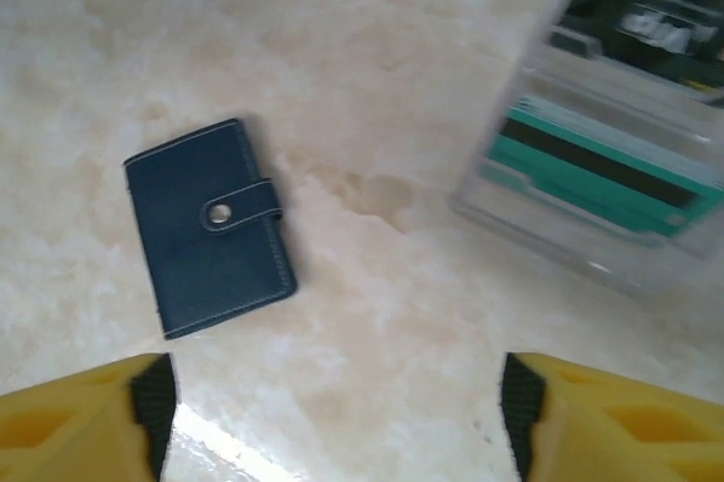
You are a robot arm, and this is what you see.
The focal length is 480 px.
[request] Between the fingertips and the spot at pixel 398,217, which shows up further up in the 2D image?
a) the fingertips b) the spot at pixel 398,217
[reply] b
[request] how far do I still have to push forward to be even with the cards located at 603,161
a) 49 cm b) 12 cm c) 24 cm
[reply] b
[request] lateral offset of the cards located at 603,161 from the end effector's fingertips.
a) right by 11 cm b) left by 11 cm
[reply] a
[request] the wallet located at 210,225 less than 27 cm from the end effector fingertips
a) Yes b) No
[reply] a
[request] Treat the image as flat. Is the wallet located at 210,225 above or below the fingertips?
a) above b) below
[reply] a
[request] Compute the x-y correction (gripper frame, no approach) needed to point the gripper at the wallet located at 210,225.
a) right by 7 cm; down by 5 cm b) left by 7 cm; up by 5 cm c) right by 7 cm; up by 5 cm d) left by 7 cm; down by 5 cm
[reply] d
